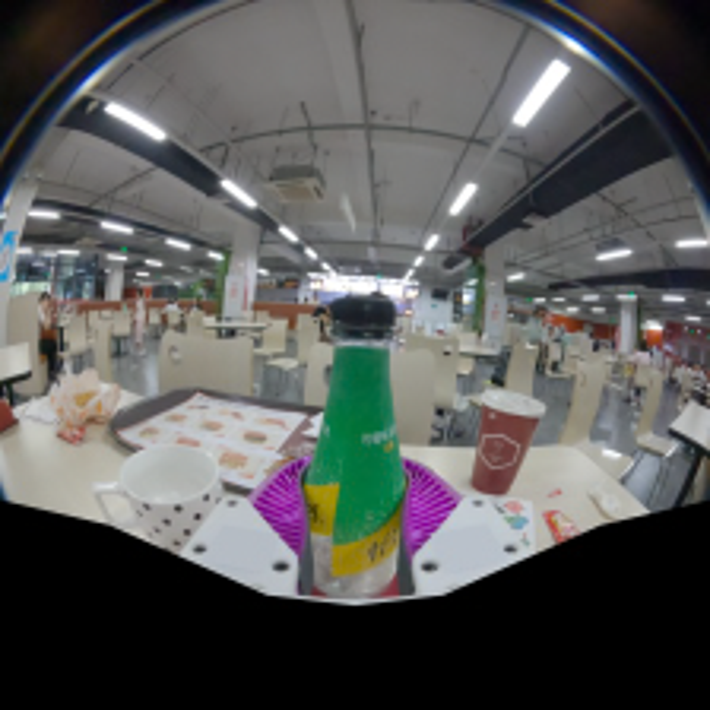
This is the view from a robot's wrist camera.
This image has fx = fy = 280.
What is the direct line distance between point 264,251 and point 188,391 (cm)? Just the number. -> 784.1
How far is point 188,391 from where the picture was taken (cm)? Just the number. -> 53.5
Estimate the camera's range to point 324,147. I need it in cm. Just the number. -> 343.8
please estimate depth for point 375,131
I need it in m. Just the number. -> 2.912
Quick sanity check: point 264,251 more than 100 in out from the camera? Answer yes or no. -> Yes
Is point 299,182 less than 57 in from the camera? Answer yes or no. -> No
